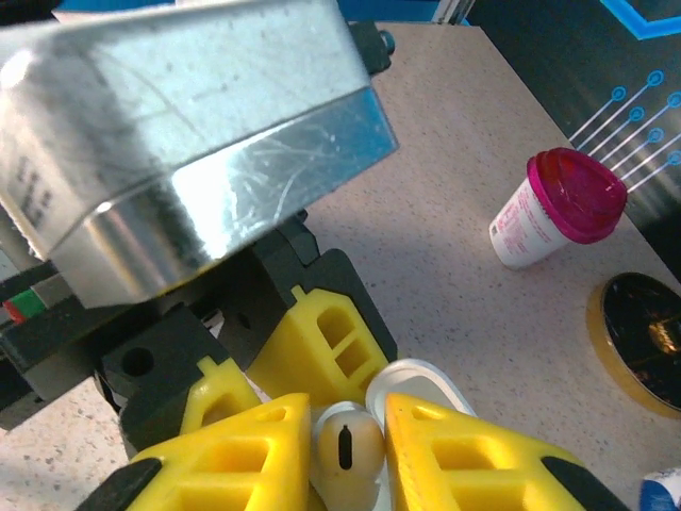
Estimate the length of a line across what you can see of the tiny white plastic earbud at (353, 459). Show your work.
Physical span ≈ 1.5 cm
Edges: (314, 459), (383, 459)
Apparent span = 383 − 314 = 69 px
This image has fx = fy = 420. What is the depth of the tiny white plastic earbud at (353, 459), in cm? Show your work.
Depth = focal length × physical span ÷ apparent span = 420 × 1.5 ÷ 69 = 9.1 cm
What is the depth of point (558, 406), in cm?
38.2
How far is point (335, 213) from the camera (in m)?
0.42
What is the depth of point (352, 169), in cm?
5.1
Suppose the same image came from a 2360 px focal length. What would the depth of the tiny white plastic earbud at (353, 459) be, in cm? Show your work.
Depth = focal length × physical span ÷ apparent span = 2360 × 1.5 ÷ 69 = 51.3 cm
